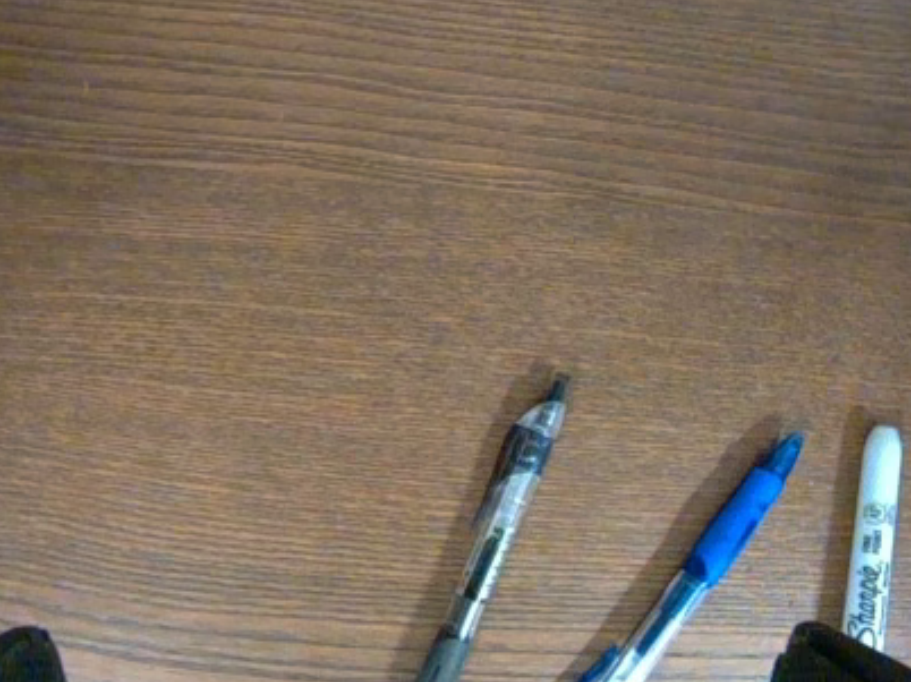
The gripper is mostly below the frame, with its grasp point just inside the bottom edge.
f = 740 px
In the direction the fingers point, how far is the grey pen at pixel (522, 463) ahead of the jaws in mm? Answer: 129 millimeters
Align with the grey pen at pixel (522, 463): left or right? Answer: Right
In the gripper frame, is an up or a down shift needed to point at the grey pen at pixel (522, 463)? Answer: Down
